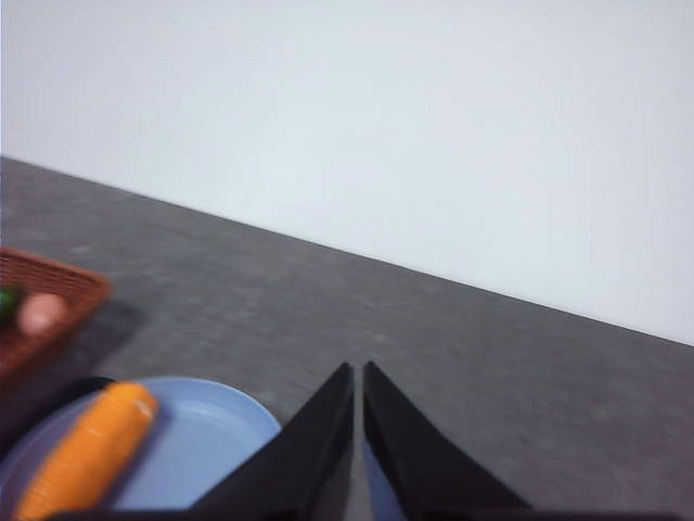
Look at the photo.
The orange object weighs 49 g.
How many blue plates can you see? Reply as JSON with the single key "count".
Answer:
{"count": 1}
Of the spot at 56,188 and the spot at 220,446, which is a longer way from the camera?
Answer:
the spot at 56,188
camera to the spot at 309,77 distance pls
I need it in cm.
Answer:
~69.1 centimetres
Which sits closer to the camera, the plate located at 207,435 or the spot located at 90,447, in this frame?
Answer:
the spot located at 90,447
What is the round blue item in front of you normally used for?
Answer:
It is a plate, normally used for holding or serving food.
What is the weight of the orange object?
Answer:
The orange object weighs 49 g.
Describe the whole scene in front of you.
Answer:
A dark grey surface stretches out in front of a plain white background. At the lower left, an orange object rests on a blue plate, and behind it is part of a reddish-brown container with green and pinkish items inside. The dark jaws of a gripper reach in from the bottom of the view.
